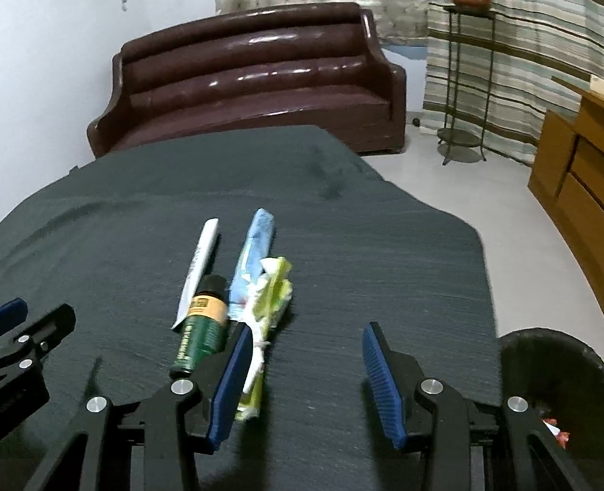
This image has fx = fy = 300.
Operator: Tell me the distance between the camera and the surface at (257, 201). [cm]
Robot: 28.1
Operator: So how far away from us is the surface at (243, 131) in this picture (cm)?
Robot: 50.0
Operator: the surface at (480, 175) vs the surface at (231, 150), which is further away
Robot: surface at (480, 175)
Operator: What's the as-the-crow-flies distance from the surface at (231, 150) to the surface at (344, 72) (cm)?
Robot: 167.3
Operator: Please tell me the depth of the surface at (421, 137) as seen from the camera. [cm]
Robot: 188.3
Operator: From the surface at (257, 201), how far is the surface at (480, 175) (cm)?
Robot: 161.8
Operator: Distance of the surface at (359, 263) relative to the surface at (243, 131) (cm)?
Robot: 39.4
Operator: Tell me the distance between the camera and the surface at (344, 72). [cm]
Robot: 172.7
